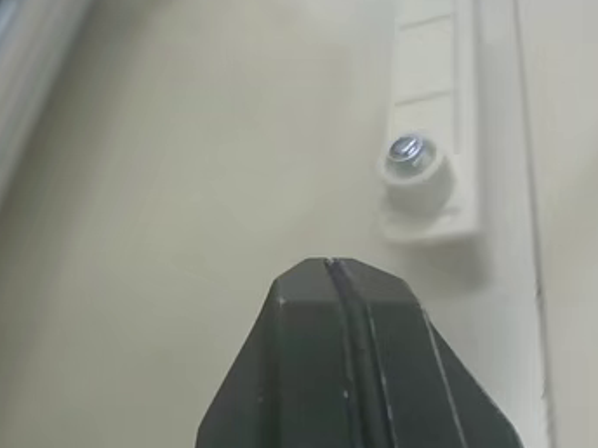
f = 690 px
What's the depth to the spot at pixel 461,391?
About 68 mm from the camera.
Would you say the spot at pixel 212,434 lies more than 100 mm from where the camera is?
nope
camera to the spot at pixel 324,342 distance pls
The camera is 70 mm from the spot at pixel 324,342.
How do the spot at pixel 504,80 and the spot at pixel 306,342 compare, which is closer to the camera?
Looks like the spot at pixel 306,342.
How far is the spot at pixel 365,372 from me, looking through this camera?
Roughly 67 mm from the viewpoint.
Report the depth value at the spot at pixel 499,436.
Around 64 mm.
